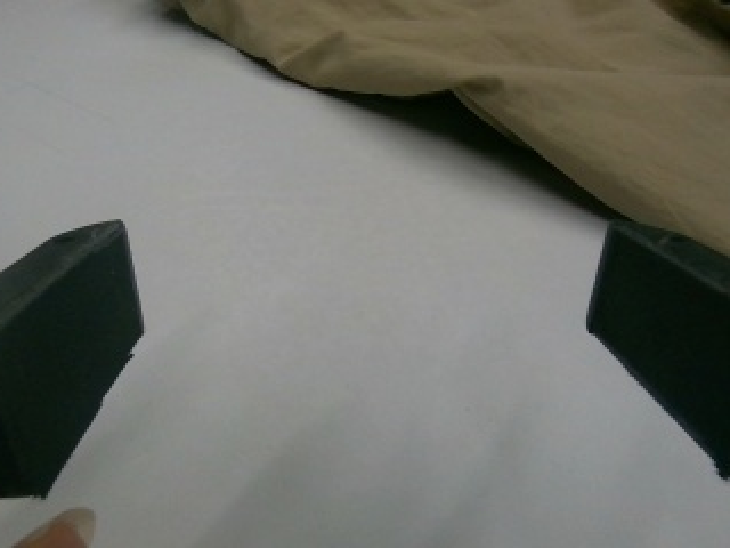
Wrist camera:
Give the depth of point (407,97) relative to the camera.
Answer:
about 11.1 inches
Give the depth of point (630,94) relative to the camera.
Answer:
about 9.4 inches
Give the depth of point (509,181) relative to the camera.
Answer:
about 9.1 inches
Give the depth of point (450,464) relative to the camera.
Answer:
about 5.1 inches
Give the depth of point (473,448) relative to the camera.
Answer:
about 5.3 inches
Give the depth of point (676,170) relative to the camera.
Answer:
about 8.6 inches
